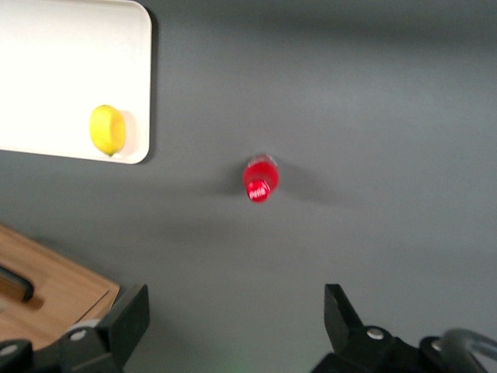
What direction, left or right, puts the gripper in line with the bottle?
right
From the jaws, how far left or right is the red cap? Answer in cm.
1.6 centimeters to the right
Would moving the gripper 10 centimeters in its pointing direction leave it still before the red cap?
yes
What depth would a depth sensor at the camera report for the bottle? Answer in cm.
about 37.8 centimeters
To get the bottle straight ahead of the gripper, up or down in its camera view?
up
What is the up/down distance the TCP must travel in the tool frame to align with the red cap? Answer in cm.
2.4 centimeters up
